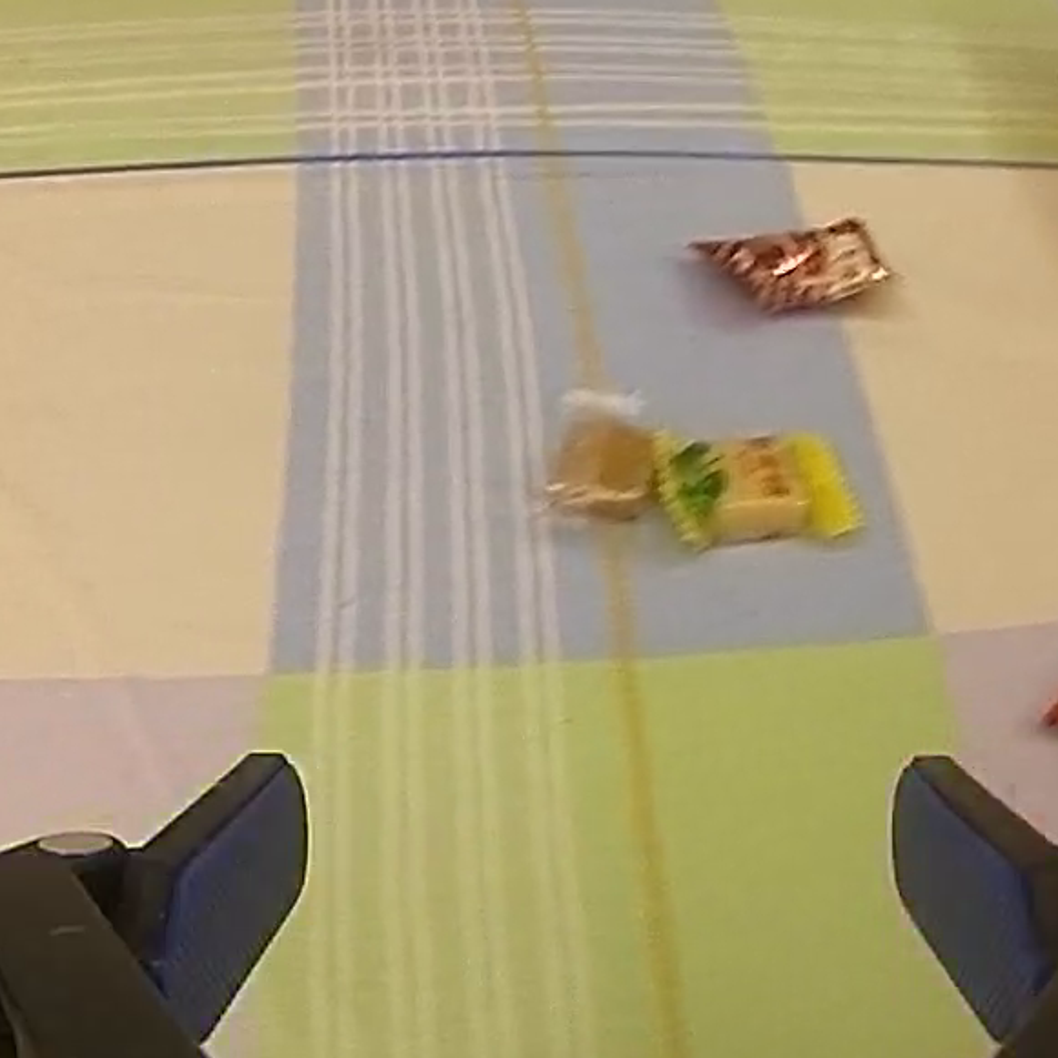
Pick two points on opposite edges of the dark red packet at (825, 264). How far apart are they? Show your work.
Physical span ≈ 4.5 cm
Endpoints: (724, 281), (882, 255)
Apparent span = √((882 - 724)² + (281 - 255)²) = 160 px
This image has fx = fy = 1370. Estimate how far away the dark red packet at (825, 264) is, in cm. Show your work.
Depth = focal length · physical span / apparent span = 1370 · 4.5 / 160 = 38.5 cm
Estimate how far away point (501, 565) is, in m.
0.306
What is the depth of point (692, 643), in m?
0.297
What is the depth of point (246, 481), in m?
0.313
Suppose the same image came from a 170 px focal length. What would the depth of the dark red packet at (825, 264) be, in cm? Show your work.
Depth = focal length · physical span / apparent span = 170 · 4.5 / 160 = 4.8 cm
